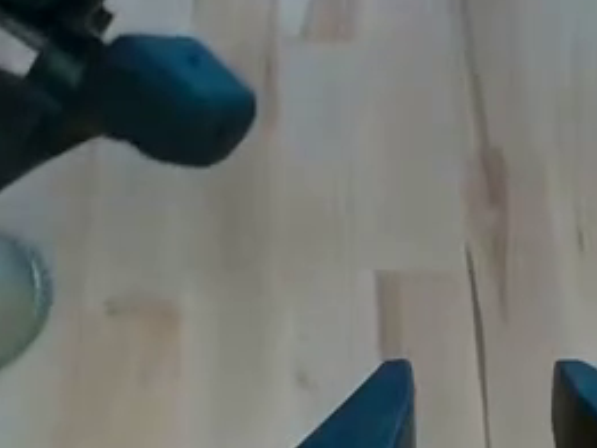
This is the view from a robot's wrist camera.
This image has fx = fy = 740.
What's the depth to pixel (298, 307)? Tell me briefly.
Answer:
34 cm from the camera.
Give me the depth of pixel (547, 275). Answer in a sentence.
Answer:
The depth is 33 cm.
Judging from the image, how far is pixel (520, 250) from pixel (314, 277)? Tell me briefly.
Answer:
Close to 10 cm.
